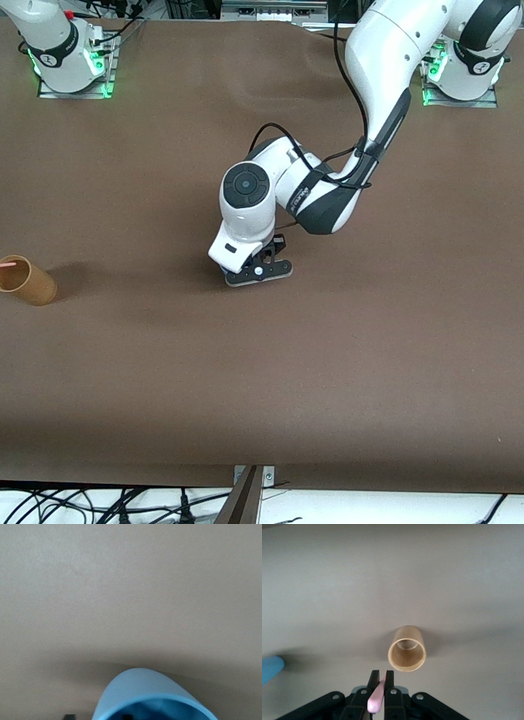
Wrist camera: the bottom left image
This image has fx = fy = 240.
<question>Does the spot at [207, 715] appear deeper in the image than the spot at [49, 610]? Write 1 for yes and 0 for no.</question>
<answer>0</answer>
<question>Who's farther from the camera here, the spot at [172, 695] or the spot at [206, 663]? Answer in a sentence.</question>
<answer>The more distant is the spot at [206, 663].</answer>
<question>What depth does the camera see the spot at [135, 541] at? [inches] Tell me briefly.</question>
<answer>Somewhere near 8.0 in.</answer>
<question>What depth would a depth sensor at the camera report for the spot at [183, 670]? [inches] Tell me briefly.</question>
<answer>Maybe 8.5 in.</answer>
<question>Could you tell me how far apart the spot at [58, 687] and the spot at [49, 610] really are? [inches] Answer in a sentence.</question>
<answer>I'd say 2.8 in.</answer>
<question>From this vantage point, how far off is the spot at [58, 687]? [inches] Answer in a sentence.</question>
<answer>The spot at [58, 687] sits about 8.2 in away.</answer>
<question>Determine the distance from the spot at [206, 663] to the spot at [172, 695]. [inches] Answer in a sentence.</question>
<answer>It comes to 4.0 in.</answer>
